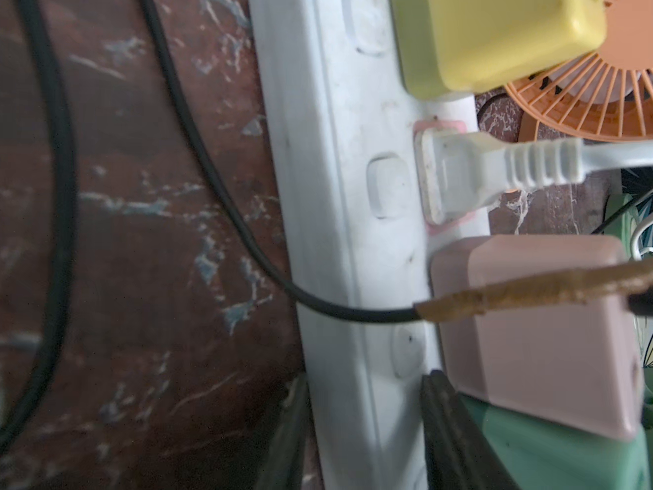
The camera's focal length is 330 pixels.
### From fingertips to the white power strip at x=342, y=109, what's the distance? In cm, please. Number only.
7.2

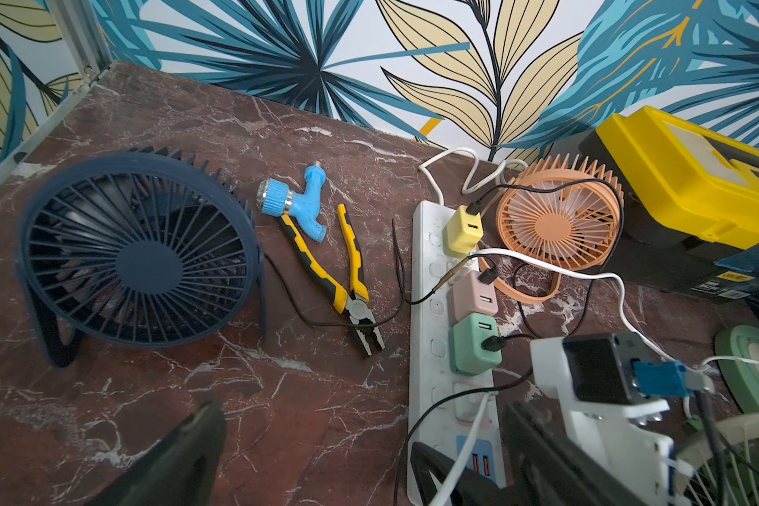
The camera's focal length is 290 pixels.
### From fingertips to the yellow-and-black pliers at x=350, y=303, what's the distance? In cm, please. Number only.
20.5

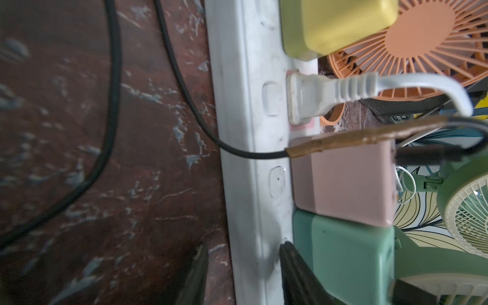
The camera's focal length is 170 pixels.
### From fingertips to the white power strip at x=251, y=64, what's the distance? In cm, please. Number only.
9.1

